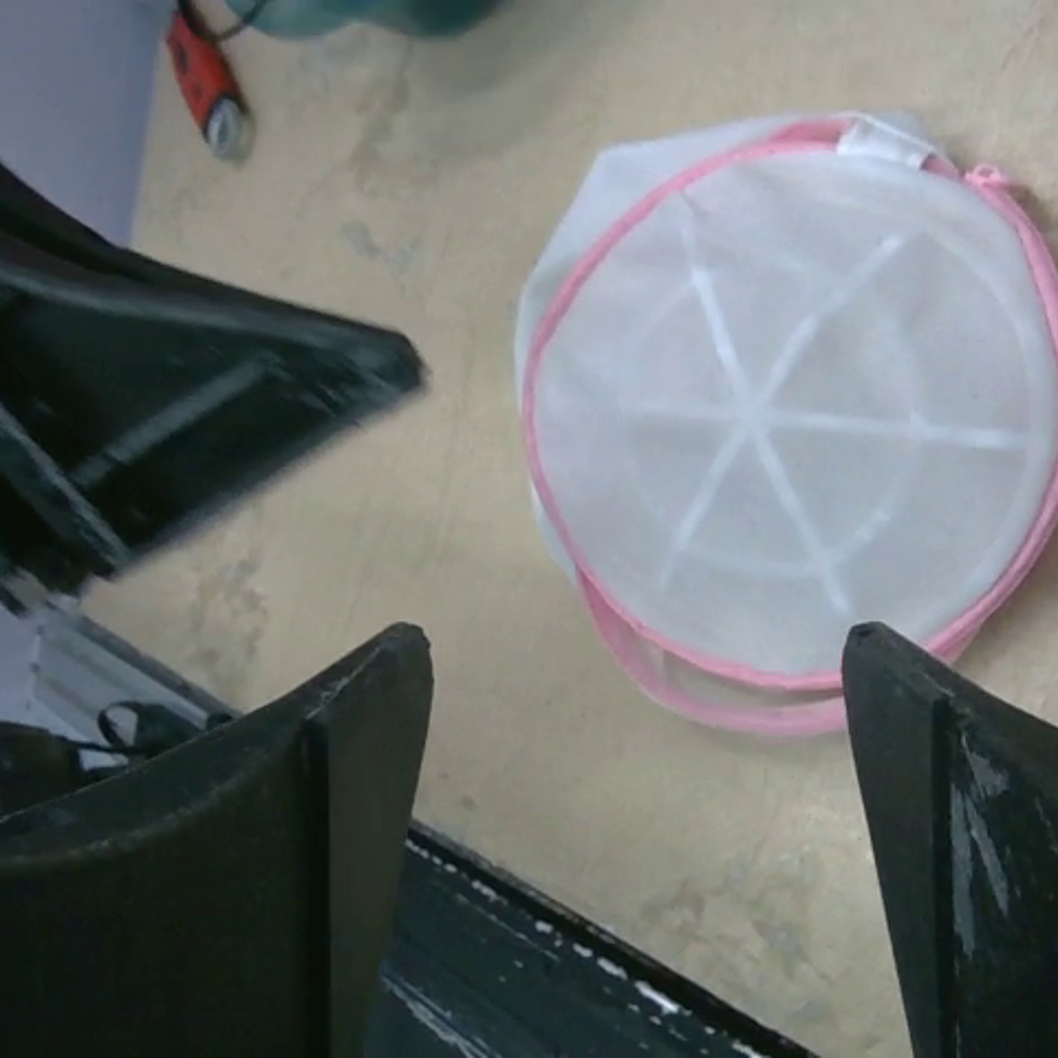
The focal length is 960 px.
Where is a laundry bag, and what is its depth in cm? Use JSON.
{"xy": [801, 369], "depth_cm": 26.3}
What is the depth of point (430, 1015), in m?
0.40
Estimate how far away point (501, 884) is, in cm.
38.5
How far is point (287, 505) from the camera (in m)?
0.51
